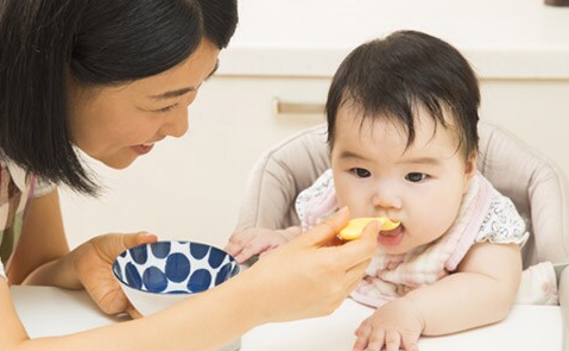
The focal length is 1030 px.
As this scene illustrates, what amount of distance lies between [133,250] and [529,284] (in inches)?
19.0

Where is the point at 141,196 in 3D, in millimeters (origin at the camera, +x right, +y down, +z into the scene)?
(-289, 43, 2090)

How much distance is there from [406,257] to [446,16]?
91 centimetres

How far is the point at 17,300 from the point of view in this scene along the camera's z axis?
119 cm

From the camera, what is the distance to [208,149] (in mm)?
2033

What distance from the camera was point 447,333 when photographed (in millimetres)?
1116

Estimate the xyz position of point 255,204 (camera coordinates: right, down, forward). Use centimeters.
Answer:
(-4, 4, 150)

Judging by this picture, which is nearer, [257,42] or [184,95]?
[184,95]

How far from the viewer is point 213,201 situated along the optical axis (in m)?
2.08

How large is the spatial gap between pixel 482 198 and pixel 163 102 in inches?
16.9

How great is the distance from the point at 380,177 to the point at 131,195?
0.96 metres

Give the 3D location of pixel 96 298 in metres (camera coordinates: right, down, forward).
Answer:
(-0.21, 0.14, 1.16)

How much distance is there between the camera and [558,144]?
1.98 m

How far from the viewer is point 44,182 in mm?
1252

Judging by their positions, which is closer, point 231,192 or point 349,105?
point 349,105

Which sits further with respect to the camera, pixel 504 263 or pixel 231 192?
pixel 231 192

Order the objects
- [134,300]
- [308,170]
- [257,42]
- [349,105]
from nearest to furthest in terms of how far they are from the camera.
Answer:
[134,300] < [349,105] < [308,170] < [257,42]

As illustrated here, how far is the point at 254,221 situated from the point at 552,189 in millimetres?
417

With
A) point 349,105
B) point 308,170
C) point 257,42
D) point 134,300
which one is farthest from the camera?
point 257,42

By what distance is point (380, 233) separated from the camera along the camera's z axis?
1244 millimetres

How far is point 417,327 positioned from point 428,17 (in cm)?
109

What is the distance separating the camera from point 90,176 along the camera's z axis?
1292mm

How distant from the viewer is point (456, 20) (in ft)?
6.72
